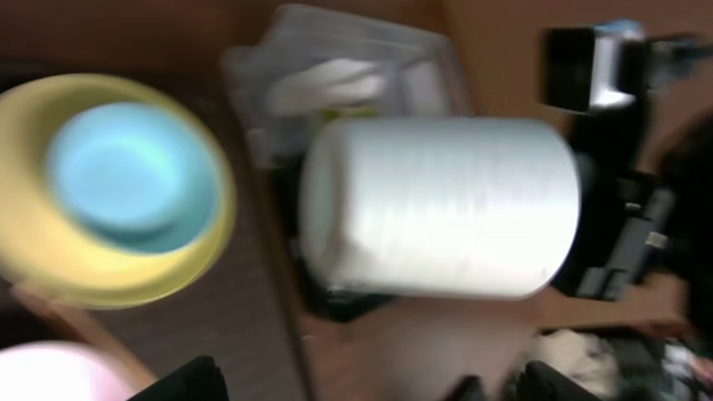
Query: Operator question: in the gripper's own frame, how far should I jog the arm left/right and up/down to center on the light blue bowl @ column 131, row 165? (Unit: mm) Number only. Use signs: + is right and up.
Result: [-200, -30]
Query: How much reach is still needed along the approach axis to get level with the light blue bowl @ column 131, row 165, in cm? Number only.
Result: 26.5
